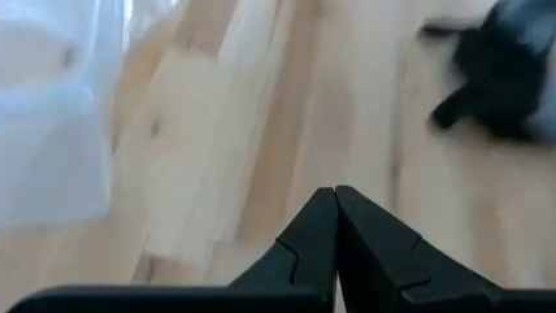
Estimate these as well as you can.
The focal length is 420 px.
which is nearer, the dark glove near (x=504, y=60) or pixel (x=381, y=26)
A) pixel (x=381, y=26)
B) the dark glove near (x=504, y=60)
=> B
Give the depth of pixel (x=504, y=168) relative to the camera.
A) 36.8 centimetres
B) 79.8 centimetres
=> A
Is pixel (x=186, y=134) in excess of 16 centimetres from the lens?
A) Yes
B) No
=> A
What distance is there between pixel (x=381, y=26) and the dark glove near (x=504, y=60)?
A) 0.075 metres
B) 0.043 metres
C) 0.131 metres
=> C
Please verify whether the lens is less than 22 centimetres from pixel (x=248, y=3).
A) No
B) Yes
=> A
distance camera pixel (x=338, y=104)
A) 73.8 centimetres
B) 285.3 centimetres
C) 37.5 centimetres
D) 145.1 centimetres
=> C
